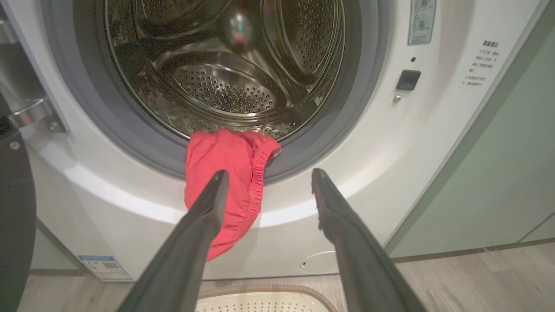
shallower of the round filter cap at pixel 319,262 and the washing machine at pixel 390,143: washing machine
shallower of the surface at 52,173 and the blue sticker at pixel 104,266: surface at 52,173
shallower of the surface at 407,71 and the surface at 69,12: surface at 69,12
